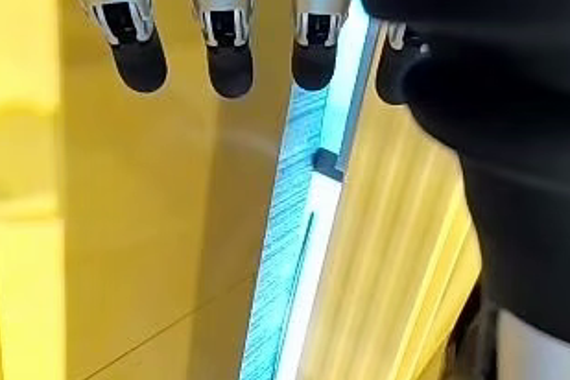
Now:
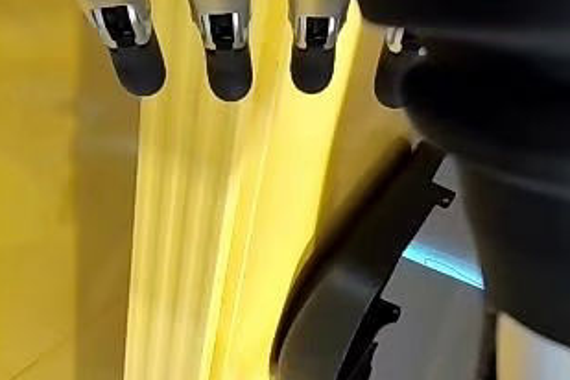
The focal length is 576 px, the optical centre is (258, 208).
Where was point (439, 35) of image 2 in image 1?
on the gripper
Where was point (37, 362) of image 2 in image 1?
[157, 336]
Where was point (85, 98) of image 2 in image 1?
hidden
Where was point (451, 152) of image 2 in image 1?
on the gripper
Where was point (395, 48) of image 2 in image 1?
on the gripper
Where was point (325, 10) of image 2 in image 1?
on the gripper
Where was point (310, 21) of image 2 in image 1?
on the gripper
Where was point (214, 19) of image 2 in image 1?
on the gripper
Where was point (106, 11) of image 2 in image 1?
on the gripper
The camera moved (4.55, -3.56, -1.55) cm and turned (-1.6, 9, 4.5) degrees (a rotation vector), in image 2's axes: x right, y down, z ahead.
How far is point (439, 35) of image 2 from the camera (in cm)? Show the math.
Same point in image 1: it moves with the camera, so can't triangulate
Estimated depth ≈ 6.0 cm
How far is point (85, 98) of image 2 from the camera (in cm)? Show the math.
Same point in image 1: hidden, so can't triangulate
Estimated depth ≈ 61.4 cm
